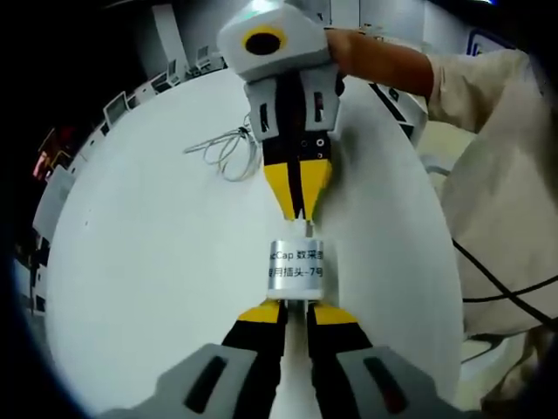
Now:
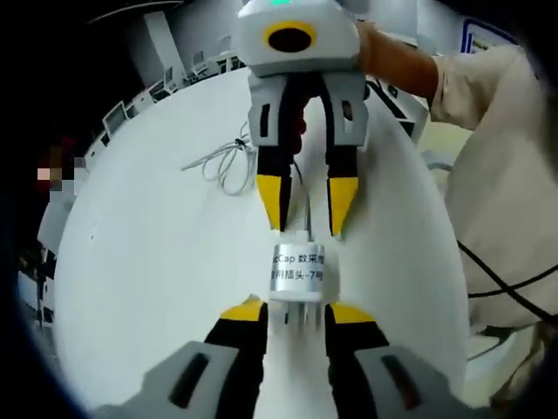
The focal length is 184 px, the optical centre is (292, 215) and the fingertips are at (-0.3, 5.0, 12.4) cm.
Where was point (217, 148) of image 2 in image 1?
[220, 135]
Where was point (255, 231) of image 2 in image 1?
[256, 221]
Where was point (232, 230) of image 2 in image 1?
[232, 215]
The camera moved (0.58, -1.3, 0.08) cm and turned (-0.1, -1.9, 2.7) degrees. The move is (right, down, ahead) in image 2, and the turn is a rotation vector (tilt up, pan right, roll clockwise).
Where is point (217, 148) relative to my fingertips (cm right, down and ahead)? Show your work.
Same point in image 1: (220, 135)
Lens distortion: too large to triangulate
Estimated depth ≈ 24.8 cm
Right of the camera ≈ -11.3 cm
Down from the camera ≈ -10.1 cm
Offset = (right, down, depth) − fingertips = (-11.3, -10.1, 24.8) − (-0.3, 5.0, 12.4) = (-11.0, -15.1, 12.4) cm
Between the fingers? no
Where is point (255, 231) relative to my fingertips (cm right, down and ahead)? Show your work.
Same point in image 1: (256, 221)
Lens distortion: small
Without the rotation = (256, 221) rotated by (0.1, 1.9, -2.7) degrees = (263, 222)
Disparity in y = 222 − 231 = -9 px, too small to triangulate
Estimated depth ≈ 17.1 cm
Right of the camera = (x − centre x) × depth ÷ focal length = (255 − 292) × 17.1 ÷ 184 = -3.4 cm
Down from the camera = (y − centre y) × depth ÷ focal length = (231 − 215) × 17.1 ÷ 184 = 1.5 cm
Offset = (right, down, depth) − fingertips = (-3.4, 1.5, 17.1) − (-0.3, 5.0, 12.4) = (-3.1, -3.5, 4.7) cm
Between the fingers? no
